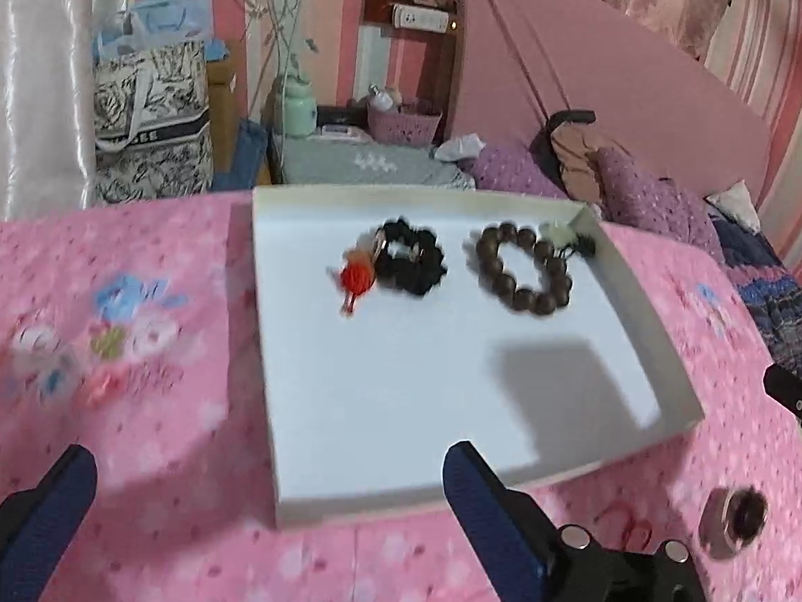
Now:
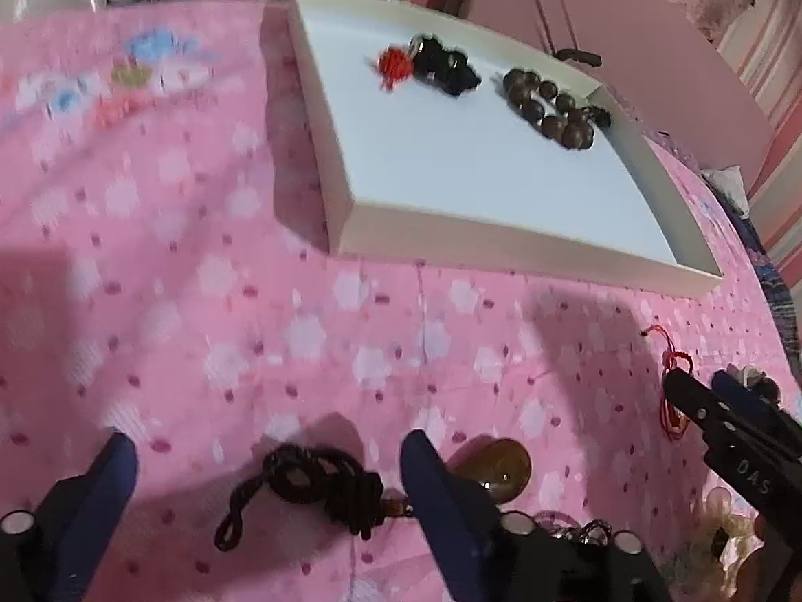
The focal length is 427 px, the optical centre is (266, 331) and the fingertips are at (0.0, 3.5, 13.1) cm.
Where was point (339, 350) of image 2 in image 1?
out of view
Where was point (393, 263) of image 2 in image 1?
[333, 530]
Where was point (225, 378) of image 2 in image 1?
out of view
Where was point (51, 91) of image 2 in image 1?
[41, 361]
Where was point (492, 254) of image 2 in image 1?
[427, 506]
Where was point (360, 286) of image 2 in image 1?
[302, 558]
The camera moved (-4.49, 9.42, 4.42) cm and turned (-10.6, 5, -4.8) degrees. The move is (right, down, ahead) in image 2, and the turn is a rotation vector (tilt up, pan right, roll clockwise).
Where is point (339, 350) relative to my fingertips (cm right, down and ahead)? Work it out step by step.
Same point in image 1: out of view, so can't triangulate
Depth by eye ≈ 15.1 cm
Right of the camera = (x − centre x) × depth / focal length = (339 − 266) × 15.1 / 427 = 2.6 cm
Down from the camera = (y − centre y) × depth / focal length = (350 − 331) × 15.1 / 427 = 0.7 cm
From the fingertips = (right, down, depth) − fingertips = (2.6, 0.7, 15.1) − (0.0, 3.5, 13.1) = (2.6, -2.8, 2.0) cm
Between the fingers? no
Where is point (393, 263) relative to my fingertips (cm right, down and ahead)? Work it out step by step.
Same point in image 1: (333, 530)
Lens distortion: too large to triangulate
Depth by eye ≈ 17.2 cm
Right of the camera ≈ 5.3 cm
Down from the camera ≈ -2.8 cm
From the fingertips = (right, down, depth) − fingertips = (5.3, -2.8, 17.2) − (0.0, 3.5, 13.1) = (5.3, -6.3, 4.1) cm
Between the fingers? no
